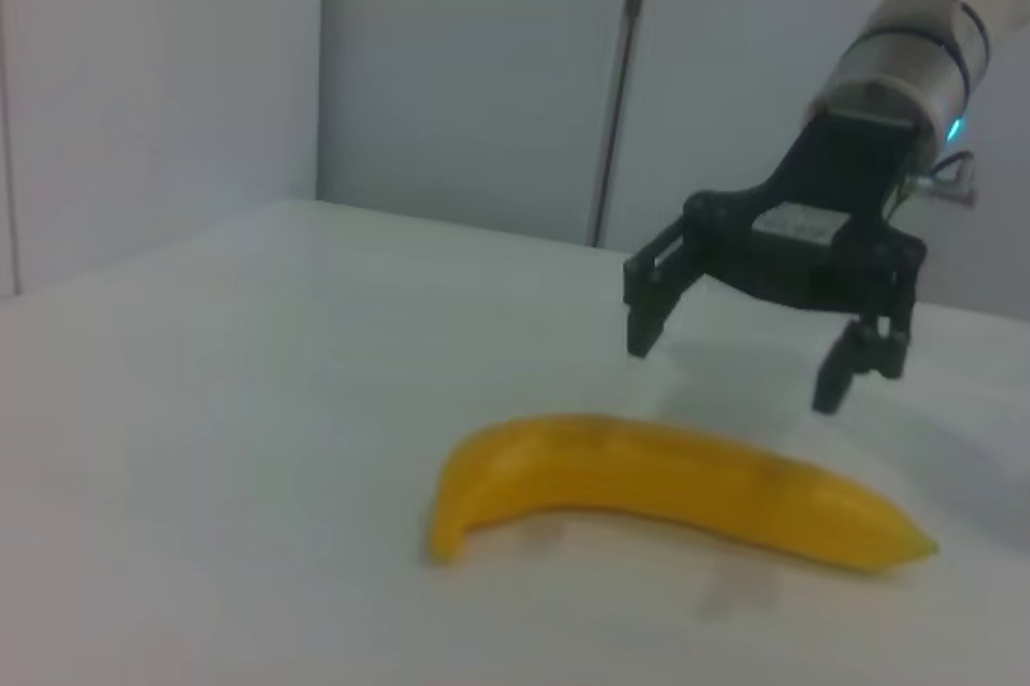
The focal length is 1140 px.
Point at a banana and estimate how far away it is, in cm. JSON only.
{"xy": [520, 467], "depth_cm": 44.8}
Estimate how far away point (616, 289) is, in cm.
77.7
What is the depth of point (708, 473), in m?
0.458
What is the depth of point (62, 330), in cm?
62.6
